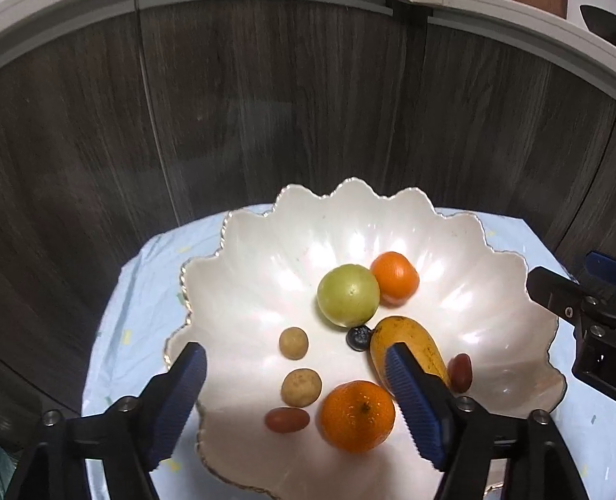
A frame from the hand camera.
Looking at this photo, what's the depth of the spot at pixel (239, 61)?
28.6 cm
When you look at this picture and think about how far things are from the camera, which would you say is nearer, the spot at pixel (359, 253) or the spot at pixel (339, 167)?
the spot at pixel (359, 253)
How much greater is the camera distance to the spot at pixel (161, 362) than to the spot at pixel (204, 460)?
9.8 cm
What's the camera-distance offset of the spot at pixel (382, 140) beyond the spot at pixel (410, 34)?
14.7 cm
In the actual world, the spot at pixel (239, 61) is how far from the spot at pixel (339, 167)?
27.2 cm
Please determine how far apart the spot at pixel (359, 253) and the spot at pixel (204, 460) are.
21.8 cm
